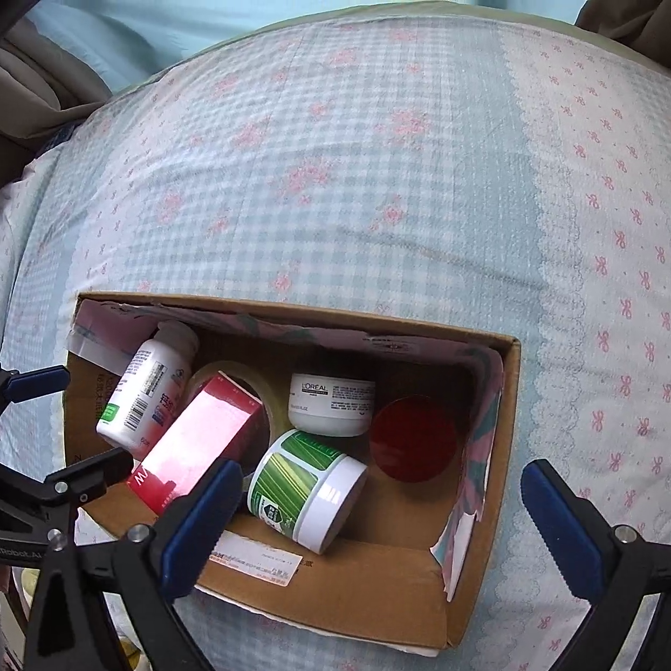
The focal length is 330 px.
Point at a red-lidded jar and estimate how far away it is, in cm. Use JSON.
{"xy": [413, 437], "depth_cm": 19.2}
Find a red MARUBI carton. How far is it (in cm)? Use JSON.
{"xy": [200, 442], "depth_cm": 18.2}
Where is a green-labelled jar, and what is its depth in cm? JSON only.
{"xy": [305, 488], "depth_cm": 17.3}
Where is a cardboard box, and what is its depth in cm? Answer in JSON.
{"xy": [378, 603], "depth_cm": 15.8}
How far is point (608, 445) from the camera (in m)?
0.205
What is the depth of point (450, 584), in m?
0.143
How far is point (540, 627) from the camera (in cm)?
19.6
